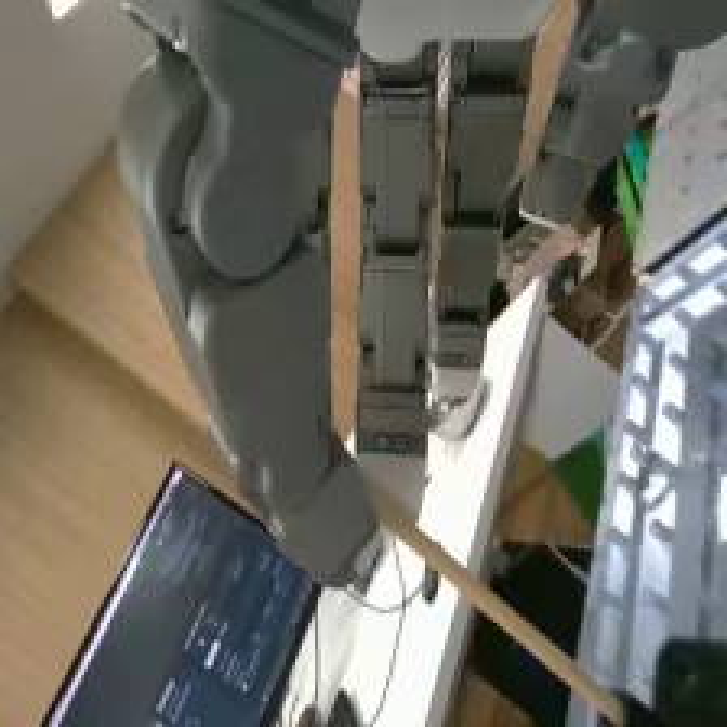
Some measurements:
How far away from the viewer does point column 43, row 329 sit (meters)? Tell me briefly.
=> From where the picture was taken, point column 43, row 329 is about 2.459 m away.
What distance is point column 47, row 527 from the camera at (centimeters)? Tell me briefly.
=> From the viewpoint of this photo, point column 47, row 527 is 219.4 cm away.
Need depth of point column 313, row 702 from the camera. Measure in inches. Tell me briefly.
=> Relative to the camera, point column 313, row 702 sits at a depth of 32.1 in.
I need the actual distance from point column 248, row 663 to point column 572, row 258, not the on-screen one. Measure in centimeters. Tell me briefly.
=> Going straight from point column 248, row 663 to point column 572, row 258 covers 189.5 cm.
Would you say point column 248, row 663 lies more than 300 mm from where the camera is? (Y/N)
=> Y
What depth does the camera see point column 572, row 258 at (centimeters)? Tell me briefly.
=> Measured from the camera, point column 572, row 258 is 205.6 cm away.
